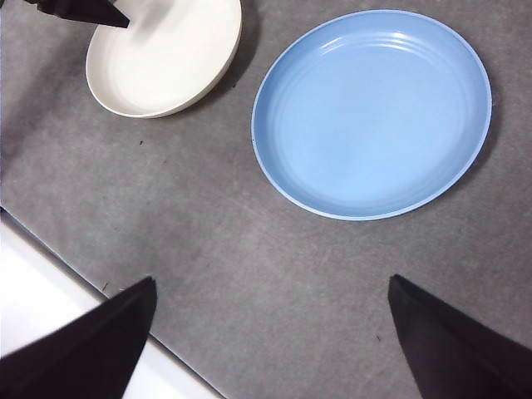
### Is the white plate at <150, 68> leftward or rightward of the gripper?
left

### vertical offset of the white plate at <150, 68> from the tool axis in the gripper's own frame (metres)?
up: 0.055 m

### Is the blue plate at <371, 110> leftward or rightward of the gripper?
right

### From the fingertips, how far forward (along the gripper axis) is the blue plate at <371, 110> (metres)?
roughly 0.243 m

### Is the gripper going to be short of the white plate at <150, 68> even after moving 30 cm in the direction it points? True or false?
true

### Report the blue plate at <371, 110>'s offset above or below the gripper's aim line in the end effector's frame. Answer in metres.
up: 0.023 m

